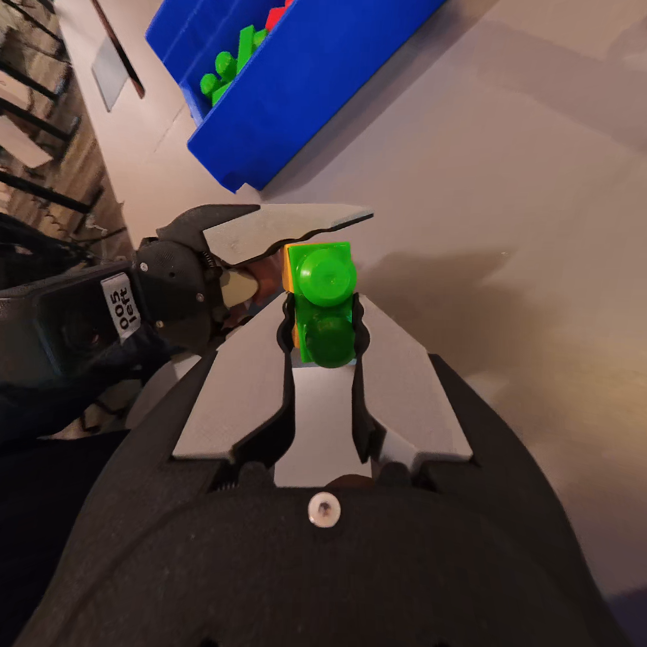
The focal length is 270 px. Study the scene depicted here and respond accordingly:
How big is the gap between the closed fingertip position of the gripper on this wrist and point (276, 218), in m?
0.05

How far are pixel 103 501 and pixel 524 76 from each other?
1.123 feet

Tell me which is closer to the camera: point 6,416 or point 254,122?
point 254,122

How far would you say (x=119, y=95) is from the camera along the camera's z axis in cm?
59.8

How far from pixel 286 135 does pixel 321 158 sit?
0.140ft

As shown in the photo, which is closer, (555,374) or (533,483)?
(533,483)

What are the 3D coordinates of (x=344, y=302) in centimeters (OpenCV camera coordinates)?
(1.0, -1.0, 13.4)

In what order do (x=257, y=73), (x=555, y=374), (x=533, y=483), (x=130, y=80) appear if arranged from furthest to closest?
(x=130, y=80) > (x=257, y=73) > (x=555, y=374) > (x=533, y=483)

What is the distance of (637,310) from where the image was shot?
166 mm

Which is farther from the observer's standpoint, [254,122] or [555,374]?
[254,122]

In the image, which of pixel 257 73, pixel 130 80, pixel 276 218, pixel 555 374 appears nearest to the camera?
pixel 276 218

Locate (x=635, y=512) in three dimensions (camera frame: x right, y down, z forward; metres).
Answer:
(0.179, 0.108, 0.155)

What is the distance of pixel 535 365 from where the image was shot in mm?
186

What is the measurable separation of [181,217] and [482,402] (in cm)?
18.0

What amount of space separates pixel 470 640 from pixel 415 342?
7.3 centimetres

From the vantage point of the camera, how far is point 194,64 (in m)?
0.35

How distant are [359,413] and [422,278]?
0.606ft

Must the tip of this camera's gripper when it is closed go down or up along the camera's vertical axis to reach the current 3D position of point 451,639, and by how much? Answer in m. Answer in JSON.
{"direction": "down", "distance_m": 0.057}

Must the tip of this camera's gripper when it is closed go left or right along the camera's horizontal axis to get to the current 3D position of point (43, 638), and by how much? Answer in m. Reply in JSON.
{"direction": "left", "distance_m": 0.040}

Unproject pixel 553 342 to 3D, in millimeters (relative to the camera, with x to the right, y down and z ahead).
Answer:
(155, 13, 183)

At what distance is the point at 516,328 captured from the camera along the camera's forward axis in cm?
19.4

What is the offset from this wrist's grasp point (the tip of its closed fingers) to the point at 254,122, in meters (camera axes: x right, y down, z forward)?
(-0.066, -0.179, 0.109)

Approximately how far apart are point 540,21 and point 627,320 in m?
0.24

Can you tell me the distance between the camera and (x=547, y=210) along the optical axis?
7.64 inches

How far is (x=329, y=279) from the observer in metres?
0.12

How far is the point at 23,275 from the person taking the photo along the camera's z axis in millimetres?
1544

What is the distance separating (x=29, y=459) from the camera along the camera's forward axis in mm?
325
